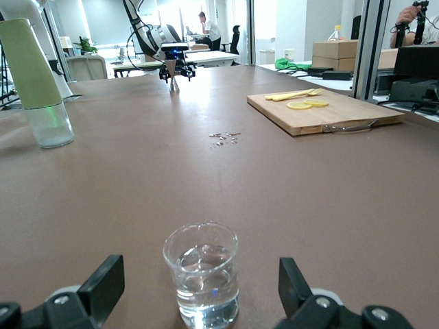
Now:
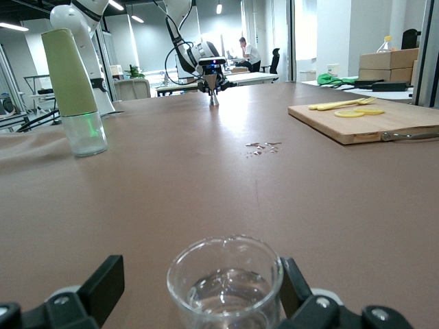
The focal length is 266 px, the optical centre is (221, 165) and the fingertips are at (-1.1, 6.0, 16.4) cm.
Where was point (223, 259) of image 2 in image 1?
[198, 238]
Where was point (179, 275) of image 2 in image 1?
[170, 250]
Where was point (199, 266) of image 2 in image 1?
[183, 244]
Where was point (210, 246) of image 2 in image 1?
[189, 230]
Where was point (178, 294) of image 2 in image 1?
[171, 262]
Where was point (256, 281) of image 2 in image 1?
[222, 252]
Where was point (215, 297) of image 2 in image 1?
[194, 264]
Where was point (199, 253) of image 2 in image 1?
[182, 235]
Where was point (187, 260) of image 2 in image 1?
[175, 240]
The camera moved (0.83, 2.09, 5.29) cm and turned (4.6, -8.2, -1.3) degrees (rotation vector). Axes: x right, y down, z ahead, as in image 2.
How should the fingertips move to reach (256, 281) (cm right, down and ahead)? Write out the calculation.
In image 1: (222, 252)
Lens distortion: small
Corrected for the turn = (222, 252) rotated by (-4.6, 8.2, 1.3) degrees = (259, 278)
Disparity in x = 259 − 256 = 3 px, too small to triangulate
Estimated depth ≈ 17.3 cm
Right of the camera = (x − centre x) × depth / focal length = (256 − 221) × 17.3 / 266 = 2.3 cm
Down from the camera = (y − centre y) × depth / focal length = (281 − 165) × 17.3 / 266 = 7.5 cm
Offset = (right, down, depth) − fingertips = (2.3, 7.5, 17.3) − (-1.1, 6.0, 16.4) = (3.4, 1.5, 0.9) cm
Between the fingers? maybe
